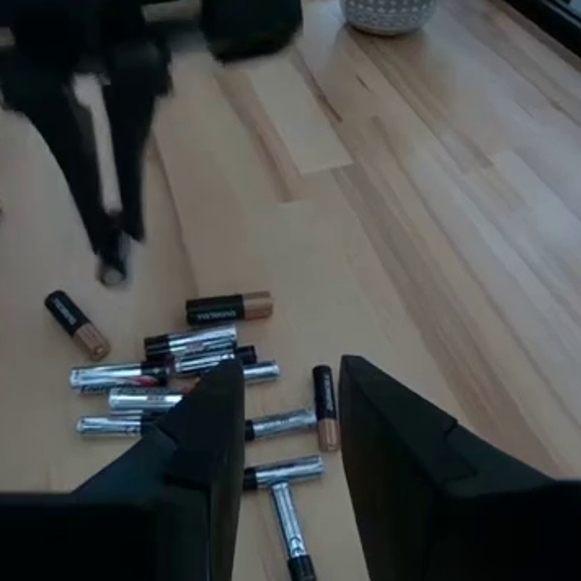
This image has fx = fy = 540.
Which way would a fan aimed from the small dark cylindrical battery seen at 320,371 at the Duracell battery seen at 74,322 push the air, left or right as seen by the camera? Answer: left
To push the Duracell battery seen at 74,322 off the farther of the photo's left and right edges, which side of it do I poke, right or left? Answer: left
